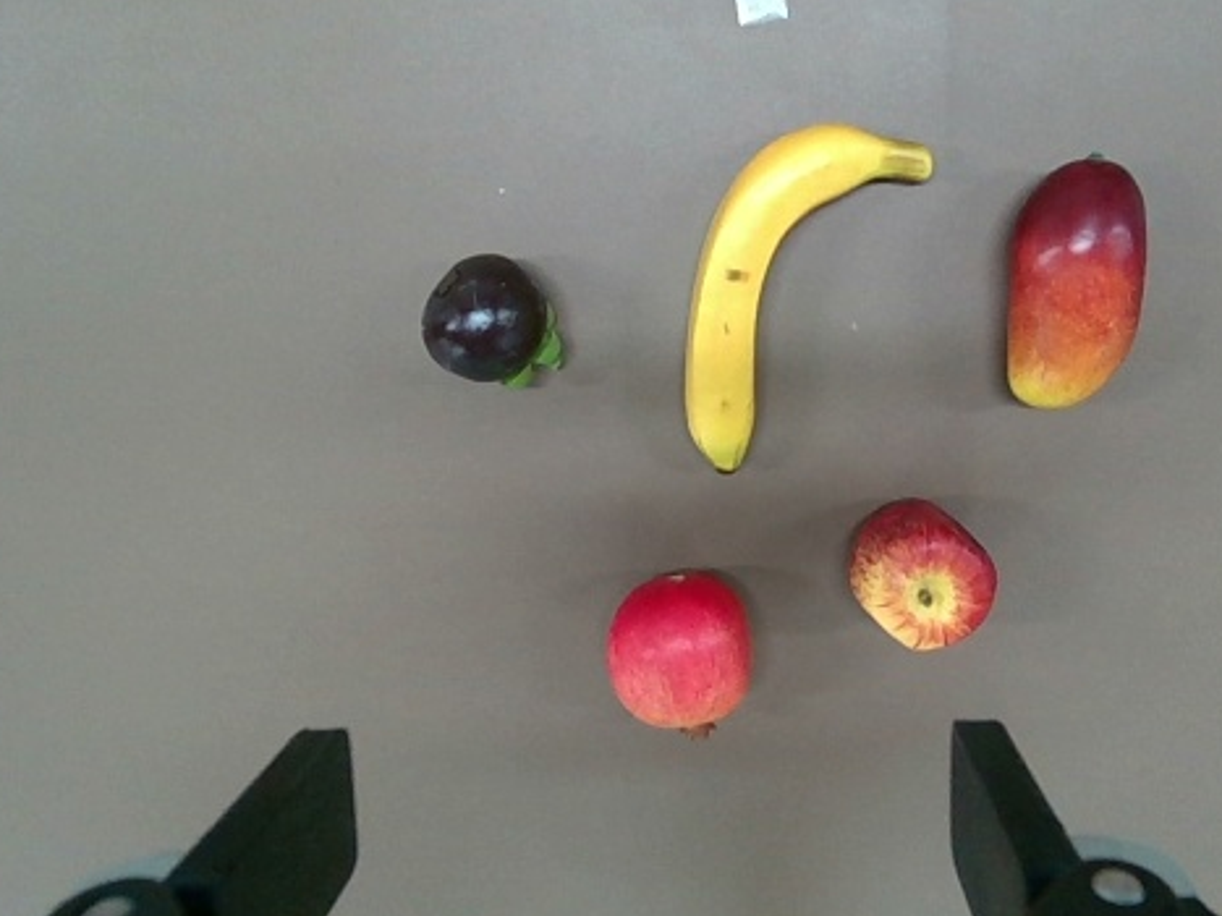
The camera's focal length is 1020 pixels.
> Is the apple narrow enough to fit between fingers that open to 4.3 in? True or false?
true
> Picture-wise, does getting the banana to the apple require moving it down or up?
down
